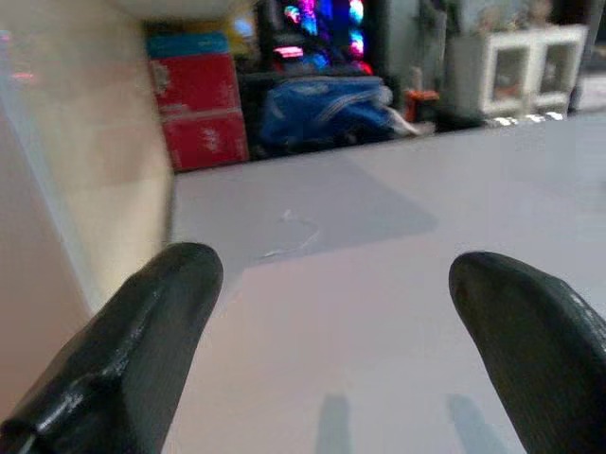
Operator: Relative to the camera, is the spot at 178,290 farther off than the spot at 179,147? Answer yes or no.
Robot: No
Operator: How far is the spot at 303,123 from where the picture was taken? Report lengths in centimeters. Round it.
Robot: 86
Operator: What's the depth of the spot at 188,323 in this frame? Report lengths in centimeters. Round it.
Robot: 8
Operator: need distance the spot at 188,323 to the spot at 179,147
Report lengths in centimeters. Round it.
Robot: 72
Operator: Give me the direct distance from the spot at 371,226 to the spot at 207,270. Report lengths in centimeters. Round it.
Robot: 38
